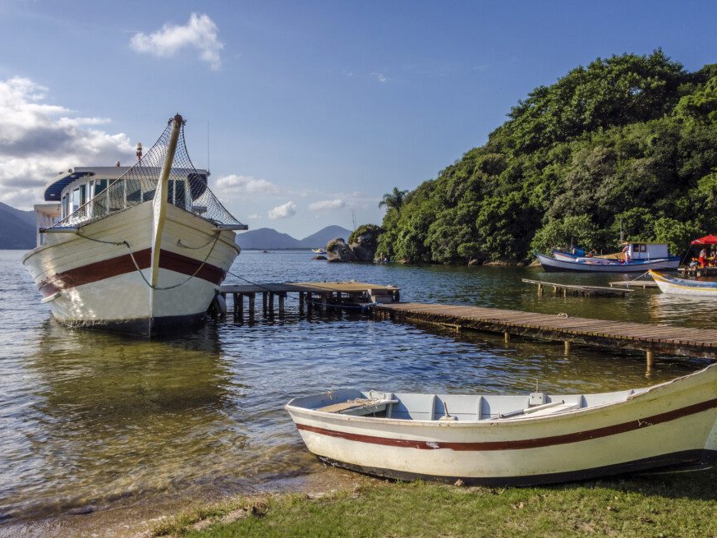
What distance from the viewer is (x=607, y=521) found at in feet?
18.9

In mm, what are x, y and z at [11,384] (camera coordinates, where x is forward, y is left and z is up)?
(14268, 8897, -2976)

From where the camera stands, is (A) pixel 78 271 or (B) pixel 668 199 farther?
(B) pixel 668 199

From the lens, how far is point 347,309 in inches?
1175

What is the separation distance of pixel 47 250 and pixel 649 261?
5225cm

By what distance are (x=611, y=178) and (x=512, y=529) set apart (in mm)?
64433

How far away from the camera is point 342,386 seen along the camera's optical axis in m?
14.0

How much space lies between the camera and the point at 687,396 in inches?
237

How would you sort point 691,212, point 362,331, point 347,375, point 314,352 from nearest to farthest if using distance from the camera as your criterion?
point 347,375 → point 314,352 → point 362,331 → point 691,212

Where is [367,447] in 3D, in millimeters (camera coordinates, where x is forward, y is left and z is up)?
(7518, -127, -2450)

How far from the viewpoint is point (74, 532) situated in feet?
22.0

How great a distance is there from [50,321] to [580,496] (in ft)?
85.6

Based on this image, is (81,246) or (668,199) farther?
(668,199)

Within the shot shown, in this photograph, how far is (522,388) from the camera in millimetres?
13222

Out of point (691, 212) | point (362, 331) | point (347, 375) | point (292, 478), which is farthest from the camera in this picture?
point (691, 212)

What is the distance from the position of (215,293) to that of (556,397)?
63.7 ft

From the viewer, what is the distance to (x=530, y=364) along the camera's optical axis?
52.4ft

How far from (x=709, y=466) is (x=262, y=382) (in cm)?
1049

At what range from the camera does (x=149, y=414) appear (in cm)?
1154

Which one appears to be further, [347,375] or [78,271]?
[78,271]

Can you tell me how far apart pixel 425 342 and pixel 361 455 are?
500 inches

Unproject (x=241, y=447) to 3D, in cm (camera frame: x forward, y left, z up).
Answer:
(956, 204, -310)

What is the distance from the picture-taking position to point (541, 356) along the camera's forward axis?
1699 centimetres
